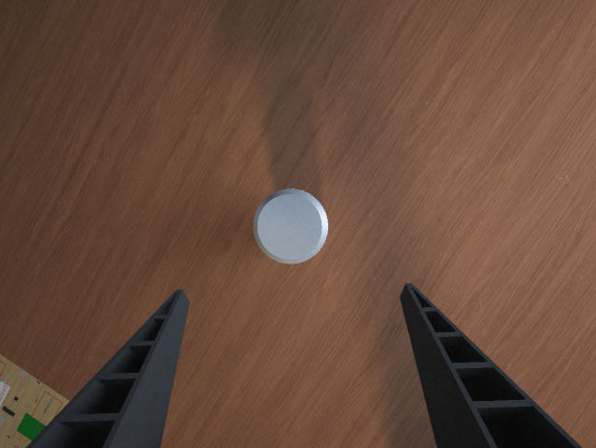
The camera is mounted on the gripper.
> What's the depth to point (140, 239)? Round it.
34 centimetres
> Point (319, 425) to the can located at (290, 226), how far? Round it.
29 centimetres
> Distance of point (398, 428) from the lens? Round it.
33 centimetres
> the depth at the can located at (290, 226)? Round it.
19 centimetres
> Distance of point (515, 339) from the lens? Round it.
31 centimetres
> Could you estimate how far point (391, 294) is from the camera? Round it.
32 centimetres
> I'd like the distance from the camera to point (334, 424). Round it.
33 centimetres
